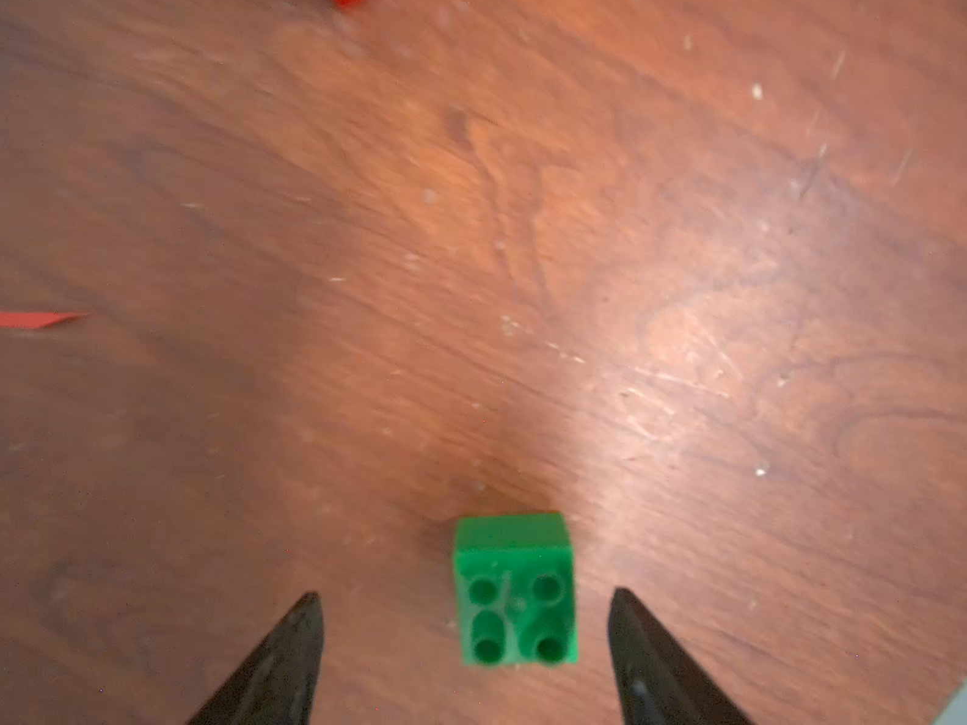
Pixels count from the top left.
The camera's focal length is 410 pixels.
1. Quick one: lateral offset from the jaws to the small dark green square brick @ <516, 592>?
0.012 m to the right.
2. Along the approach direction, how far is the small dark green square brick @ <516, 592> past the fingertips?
0.008 m.
